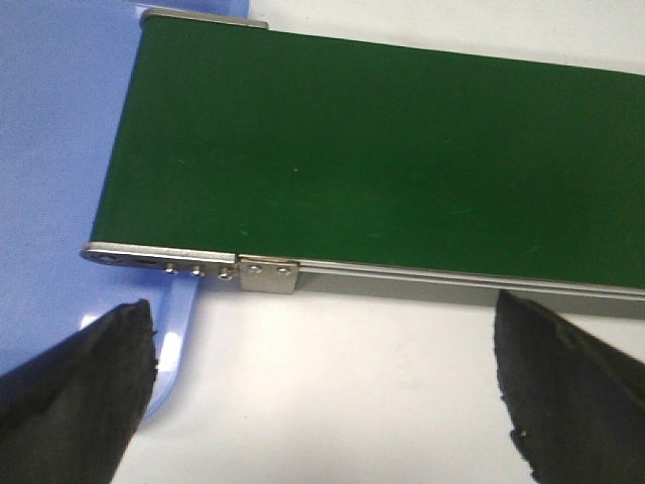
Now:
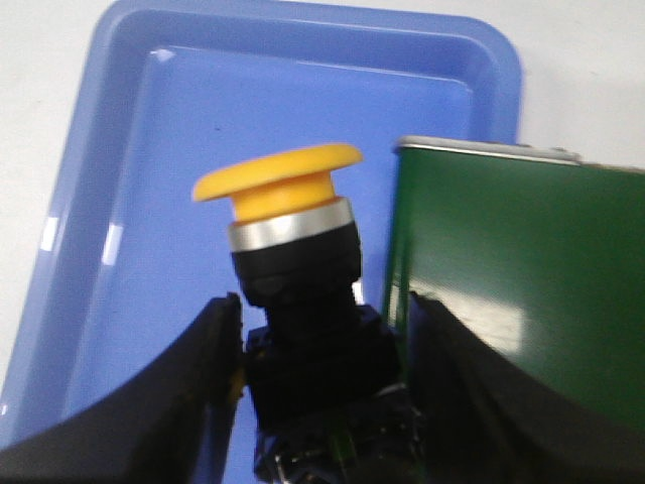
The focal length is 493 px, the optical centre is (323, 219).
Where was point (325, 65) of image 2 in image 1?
out of view
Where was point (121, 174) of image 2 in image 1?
out of view
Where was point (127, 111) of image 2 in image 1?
out of view
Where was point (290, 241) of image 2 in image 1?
out of view
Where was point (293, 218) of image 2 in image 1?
out of view
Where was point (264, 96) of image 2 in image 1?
[62, 15]
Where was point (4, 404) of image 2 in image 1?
out of view
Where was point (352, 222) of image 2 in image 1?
moved
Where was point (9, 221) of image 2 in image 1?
out of view
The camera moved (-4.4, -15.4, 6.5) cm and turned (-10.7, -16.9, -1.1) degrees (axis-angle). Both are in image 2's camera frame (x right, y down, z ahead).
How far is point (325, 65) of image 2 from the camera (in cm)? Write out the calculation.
Same point in image 1: out of view, so can't triangulate
Depth ≈ 32.3 cm
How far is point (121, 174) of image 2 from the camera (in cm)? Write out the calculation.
Same point in image 1: out of view, so can't triangulate
Depth ≈ 32.9 cm
